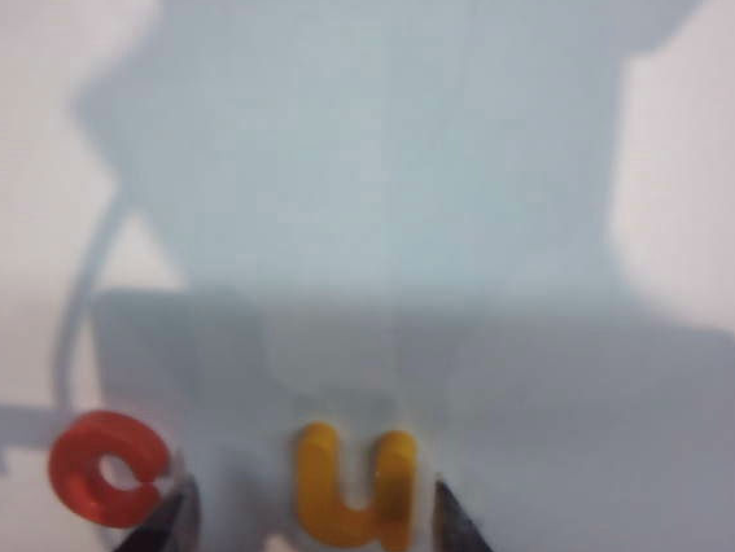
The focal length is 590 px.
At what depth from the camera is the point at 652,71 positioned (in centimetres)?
8.5

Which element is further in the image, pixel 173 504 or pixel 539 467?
pixel 539 467

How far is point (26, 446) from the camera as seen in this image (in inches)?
4.86

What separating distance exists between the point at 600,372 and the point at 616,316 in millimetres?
11

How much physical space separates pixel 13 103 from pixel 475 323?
3.40 inches

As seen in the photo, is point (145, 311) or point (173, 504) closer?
point (173, 504)

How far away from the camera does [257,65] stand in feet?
0.300

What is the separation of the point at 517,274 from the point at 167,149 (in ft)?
0.203

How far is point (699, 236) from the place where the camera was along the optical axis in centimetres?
9.2

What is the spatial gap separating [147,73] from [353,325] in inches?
2.12

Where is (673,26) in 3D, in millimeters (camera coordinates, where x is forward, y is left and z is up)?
(82, -43, 35)

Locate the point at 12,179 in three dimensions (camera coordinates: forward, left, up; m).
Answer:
(0.104, 0.062, 0.017)

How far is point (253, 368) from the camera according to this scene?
0.362 ft

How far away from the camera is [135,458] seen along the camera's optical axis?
117mm

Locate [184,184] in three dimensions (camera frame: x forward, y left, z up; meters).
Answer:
(0.100, 0.031, 0.015)

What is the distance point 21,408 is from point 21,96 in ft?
0.204

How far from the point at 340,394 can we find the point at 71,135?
2.55 inches

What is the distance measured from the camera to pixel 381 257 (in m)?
0.100

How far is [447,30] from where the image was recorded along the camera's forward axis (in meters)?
0.086

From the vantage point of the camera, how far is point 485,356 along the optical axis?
10.3 centimetres
